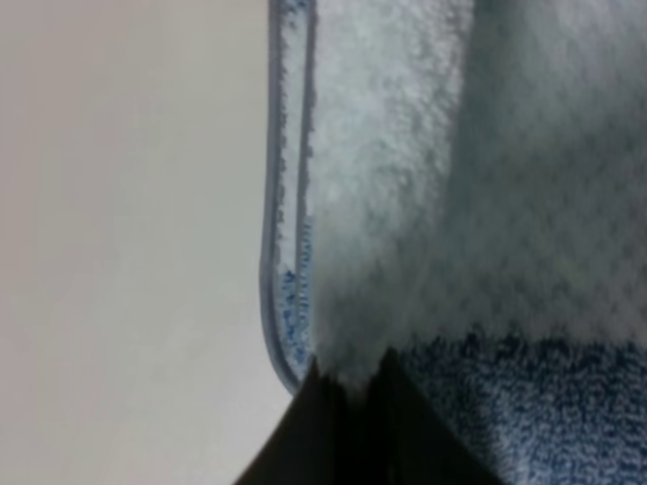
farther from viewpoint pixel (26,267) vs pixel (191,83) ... Pixel (26,267)
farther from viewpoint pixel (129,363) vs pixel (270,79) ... Pixel (129,363)
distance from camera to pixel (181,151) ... 21.9 centimetres
